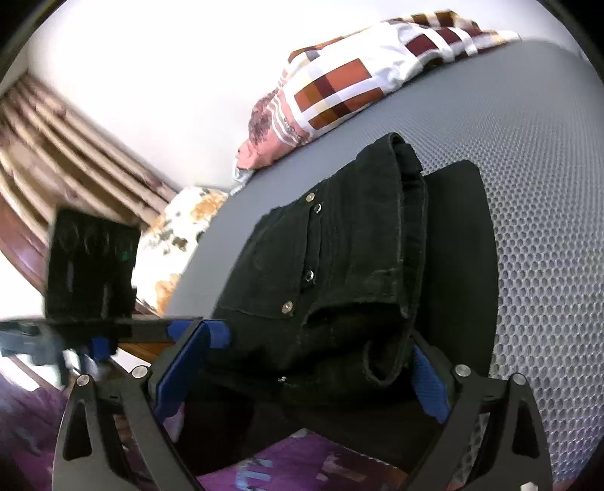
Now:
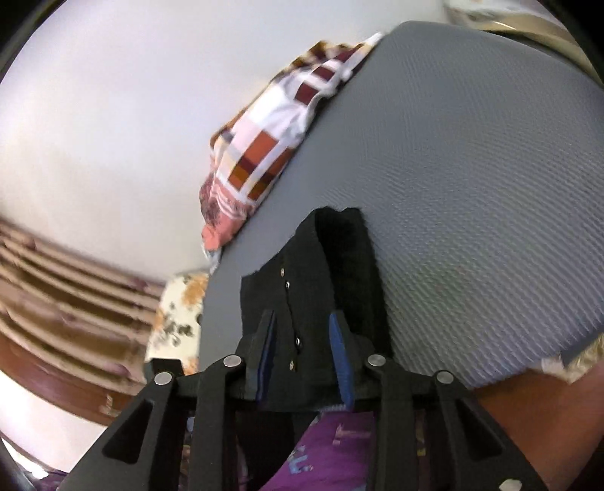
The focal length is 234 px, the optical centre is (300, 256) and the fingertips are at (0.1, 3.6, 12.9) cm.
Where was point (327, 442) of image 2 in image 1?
[308, 472]
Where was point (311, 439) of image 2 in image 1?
[285, 457]
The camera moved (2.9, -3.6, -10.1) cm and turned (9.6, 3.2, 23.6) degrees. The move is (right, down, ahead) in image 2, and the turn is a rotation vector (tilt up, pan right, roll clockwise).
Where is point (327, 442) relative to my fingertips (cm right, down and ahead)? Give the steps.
In image 1: (308, 472)
Lens distortion: too large to triangulate
Estimated depth ≈ 19.2 cm
Right of the camera ≈ 2.9 cm
Down from the camera ≈ 20.2 cm
Offset = (right, down, depth) - fingertips = (2.9, 20.2, 19.2) - (0.1, 3.6, 12.9) = (2.8, 16.6, 6.3) cm
Between the fingers? no
